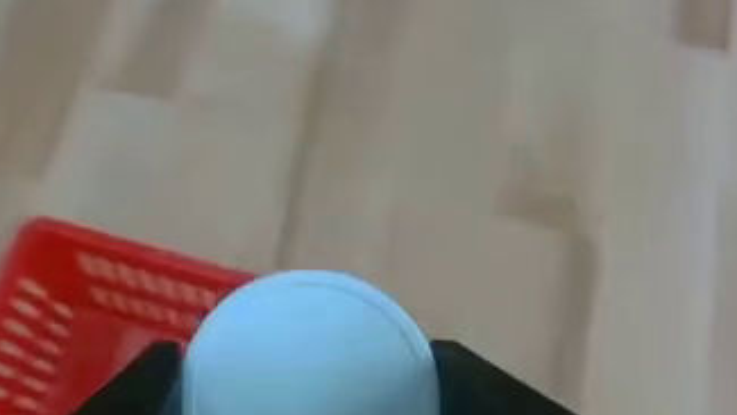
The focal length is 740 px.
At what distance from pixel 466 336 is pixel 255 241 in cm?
8.8

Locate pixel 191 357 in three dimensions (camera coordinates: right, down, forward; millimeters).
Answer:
(-23, 20, 94)

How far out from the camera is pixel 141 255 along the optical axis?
0.223m

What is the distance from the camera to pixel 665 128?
329 mm

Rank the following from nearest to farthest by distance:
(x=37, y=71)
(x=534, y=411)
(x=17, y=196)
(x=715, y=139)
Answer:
(x=534, y=411) < (x=17, y=196) < (x=37, y=71) < (x=715, y=139)

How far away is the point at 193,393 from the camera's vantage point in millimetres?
92

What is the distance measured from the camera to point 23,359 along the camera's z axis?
23.4cm

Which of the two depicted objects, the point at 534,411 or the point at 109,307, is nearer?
the point at 534,411

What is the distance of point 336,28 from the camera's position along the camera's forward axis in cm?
33.0

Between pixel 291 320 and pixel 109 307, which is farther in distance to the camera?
pixel 109 307

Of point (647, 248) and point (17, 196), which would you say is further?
point (647, 248)

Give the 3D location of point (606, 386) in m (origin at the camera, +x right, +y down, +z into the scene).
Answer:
(0.086, 0.066, 0.284)

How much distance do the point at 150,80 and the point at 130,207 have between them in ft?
0.193

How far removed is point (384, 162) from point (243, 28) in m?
0.087

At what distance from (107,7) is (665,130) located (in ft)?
0.798

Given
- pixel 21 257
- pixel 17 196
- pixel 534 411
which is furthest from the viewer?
pixel 17 196

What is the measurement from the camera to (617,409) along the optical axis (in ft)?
0.923

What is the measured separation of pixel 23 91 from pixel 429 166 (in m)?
0.174

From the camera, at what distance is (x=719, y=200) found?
319mm

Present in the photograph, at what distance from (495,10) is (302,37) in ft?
0.282

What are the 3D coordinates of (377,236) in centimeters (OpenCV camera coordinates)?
(0.2, 1.2, 29.5)

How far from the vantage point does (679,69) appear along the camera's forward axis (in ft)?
1.118

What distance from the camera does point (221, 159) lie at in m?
0.299
